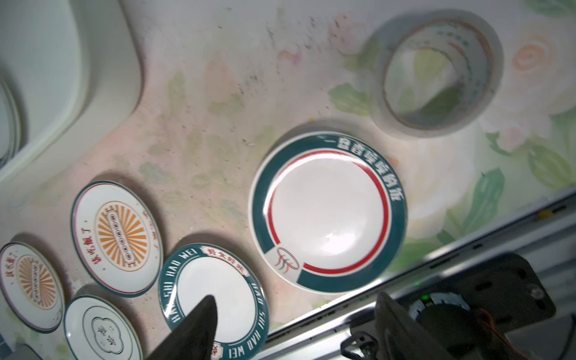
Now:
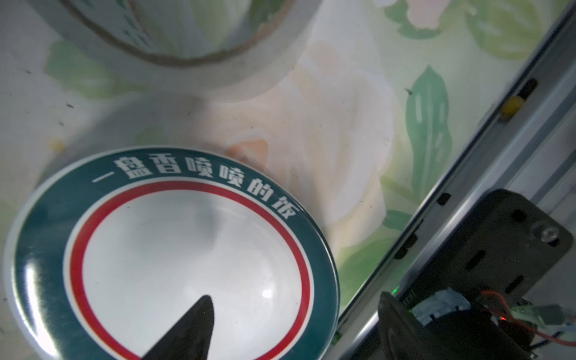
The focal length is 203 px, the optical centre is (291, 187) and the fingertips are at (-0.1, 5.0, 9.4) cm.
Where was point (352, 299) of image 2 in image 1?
[393, 277]
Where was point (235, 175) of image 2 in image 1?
[382, 168]
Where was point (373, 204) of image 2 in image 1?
[436, 221]
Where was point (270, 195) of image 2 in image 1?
[393, 185]
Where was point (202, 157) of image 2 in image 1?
[376, 154]
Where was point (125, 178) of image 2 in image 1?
[336, 146]
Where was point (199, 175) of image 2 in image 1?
[366, 160]
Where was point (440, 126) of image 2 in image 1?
[493, 200]
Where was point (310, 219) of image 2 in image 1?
[405, 206]
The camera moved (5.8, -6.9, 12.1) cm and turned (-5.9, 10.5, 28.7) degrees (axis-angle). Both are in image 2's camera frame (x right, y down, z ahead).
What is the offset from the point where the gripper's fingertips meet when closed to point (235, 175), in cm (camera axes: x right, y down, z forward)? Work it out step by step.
Match in image 1: (382, 168)
Lens distortion: small
Corrected for the turn = (382, 168) rotated by (5.9, -10.5, -28.7) degrees = (319, 118)
Disparity in x = 319 − 235 = 84 px
Pixels from centre = 319 − 291 = 28 px
Depth = (focal length × move right − pixels from centre × move ahead) / disparity = (203 × 5.8 − 28 × 12.1) / 84 = (1177.4 − 338.8) / 84 = 838.6 / 84 = 10.0 cm
Right of the camera = (x − centre x) × depth / focal length = (235 − 291) × 10.0 / 203 = -2.8 cm
Down from the camera = (y − centre y) × depth / focal length = (175 − 187) × 10.0 / 203 = -0.6 cm
Offset = (right, down, depth) − fingertips = (-2.8, -0.6, 10.0) − (-0.1, 5.0, 9.4) = (-2.7, -5.6, 0.6) cm
If I closed now, would that point be between the fingertips? no
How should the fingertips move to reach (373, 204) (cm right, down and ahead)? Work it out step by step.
Match in image 1: (436, 221)
Lens distortion: small
Corrected for the turn = (436, 221) rotated by (5.9, -10.5, -28.7) degrees = (381, 140)
Disparity in y = 140 − 204 = -64 px
Pixels from centre = 140 − 187 = -47 px
Depth = (focal length × move down − pixels from centre × move ahead) / disparity = (203 × (-6.9) − (-47) × 12.1) / (-64) = (-1400.7 − (-568.7)) / (-64) = -832 / (-64) = 13.0 cm
Right of the camera = (x − centre x) × depth / focal length = (373 − 291) × 13.0 / 203 = 5.3 cm
Down from the camera = (y − centre y) × depth / focal length = (204 − 187) × 13.0 / 203 = 1.1 cm
Offset = (right, down, depth) − fingertips = (5.3, 1.1, 13.0) − (-0.1, 5.0, 9.4) = (5.4, -3.9, 3.6) cm
If I closed now, would that point be between the fingertips? no
